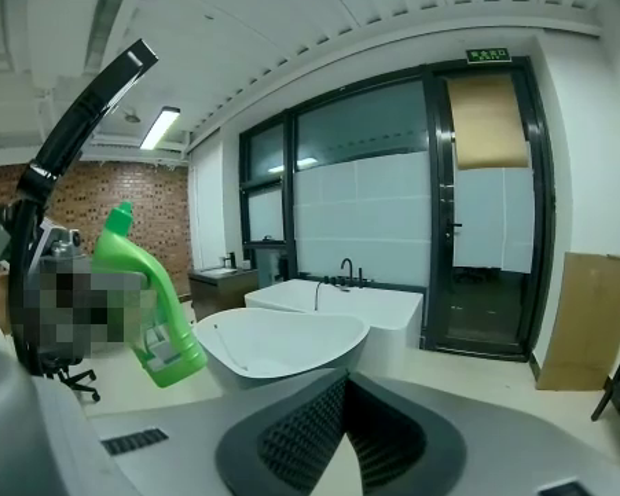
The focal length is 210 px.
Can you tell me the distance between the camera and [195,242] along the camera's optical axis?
3.488m

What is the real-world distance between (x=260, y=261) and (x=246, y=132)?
1.851 metres

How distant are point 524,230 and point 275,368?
2122 millimetres

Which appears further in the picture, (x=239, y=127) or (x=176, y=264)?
(x=176, y=264)

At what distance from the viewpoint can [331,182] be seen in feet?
6.868

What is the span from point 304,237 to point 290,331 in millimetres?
1226

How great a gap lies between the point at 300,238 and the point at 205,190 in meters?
1.815

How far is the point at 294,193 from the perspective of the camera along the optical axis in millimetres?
2423

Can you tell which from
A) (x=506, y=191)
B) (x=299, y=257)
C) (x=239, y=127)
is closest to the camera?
(x=506, y=191)

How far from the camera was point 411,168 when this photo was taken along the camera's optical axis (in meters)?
1.584

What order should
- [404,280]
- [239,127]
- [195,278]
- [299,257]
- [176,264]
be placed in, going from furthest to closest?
[176,264] → [239,127] → [299,257] → [195,278] → [404,280]

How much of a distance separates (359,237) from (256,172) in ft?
5.771

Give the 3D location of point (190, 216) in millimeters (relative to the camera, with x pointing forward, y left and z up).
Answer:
(3580, 2130, 579)

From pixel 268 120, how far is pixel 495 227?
2.776m

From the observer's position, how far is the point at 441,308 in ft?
4.831

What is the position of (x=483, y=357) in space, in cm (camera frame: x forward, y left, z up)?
(120.7, -141.3, -90.7)

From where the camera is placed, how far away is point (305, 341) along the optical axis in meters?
1.288

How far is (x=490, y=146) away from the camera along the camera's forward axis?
45.23 inches

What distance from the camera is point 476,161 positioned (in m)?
1.231

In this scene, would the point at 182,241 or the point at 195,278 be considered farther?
the point at 182,241

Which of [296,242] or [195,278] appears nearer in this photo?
[195,278]

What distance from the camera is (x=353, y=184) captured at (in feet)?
6.361

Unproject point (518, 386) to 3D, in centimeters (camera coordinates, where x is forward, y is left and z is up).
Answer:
(79.7, -140.8, -95.2)
